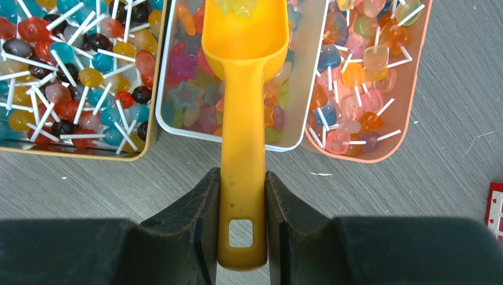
How big is the gap between the gripper tips and the yellow scoop at pixel (245, 43)? Round it. Reply in plain English.
Something like 8 cm.
